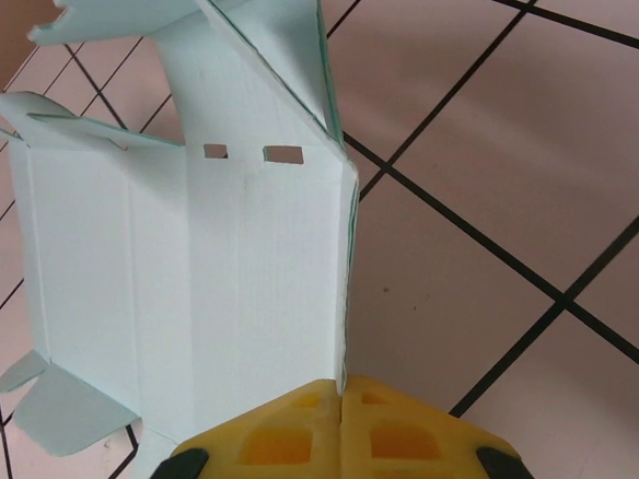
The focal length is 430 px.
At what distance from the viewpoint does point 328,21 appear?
0.892ft

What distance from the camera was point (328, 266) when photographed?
121mm

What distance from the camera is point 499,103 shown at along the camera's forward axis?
7.62 inches

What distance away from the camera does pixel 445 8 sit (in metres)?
0.23

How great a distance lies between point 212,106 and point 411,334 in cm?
11.7

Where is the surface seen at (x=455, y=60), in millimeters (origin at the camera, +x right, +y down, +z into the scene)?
(68, -89, 213)

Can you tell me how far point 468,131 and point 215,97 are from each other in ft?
0.38

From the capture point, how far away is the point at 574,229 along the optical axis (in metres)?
0.16

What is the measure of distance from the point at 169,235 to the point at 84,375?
13.9 centimetres

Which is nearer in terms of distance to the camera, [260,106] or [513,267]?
[260,106]

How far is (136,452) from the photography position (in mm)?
232

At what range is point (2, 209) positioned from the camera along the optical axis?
0.42 m

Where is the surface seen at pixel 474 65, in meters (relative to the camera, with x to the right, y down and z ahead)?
(0.075, -0.084, 0.207)

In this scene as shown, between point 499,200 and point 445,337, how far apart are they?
2.41 inches

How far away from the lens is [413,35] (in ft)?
0.76

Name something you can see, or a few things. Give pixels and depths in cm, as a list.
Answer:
- box (199, 271): 17.2 cm

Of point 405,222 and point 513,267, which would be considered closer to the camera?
point 513,267

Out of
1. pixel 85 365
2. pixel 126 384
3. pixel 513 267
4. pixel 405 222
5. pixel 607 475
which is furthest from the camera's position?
pixel 85 365
